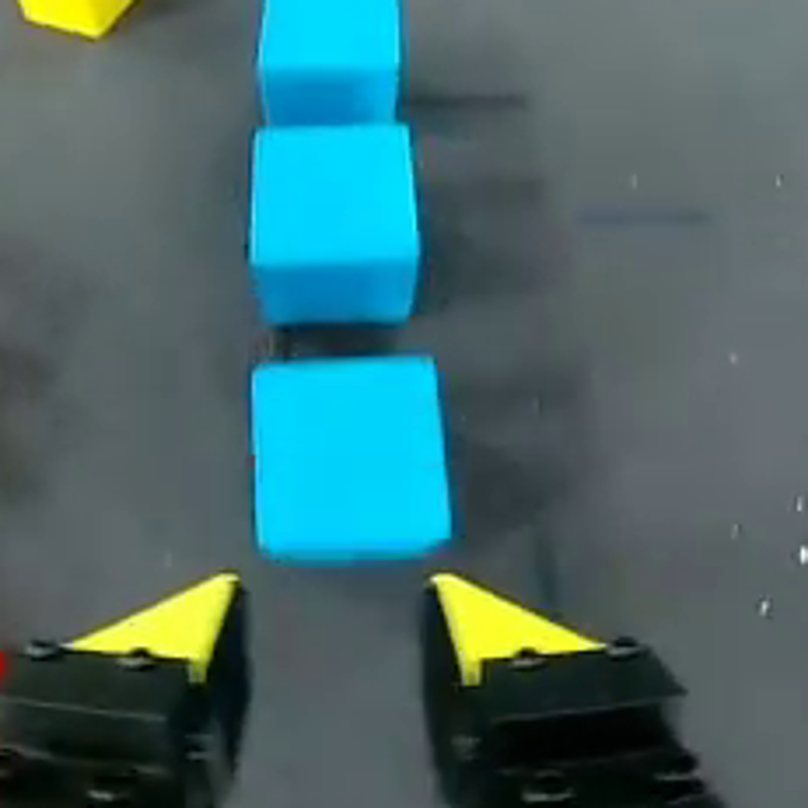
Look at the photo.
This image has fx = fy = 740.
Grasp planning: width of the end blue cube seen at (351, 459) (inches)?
roughly 1.2 inches
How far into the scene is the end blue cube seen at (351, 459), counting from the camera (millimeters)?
roughly 114 millimeters
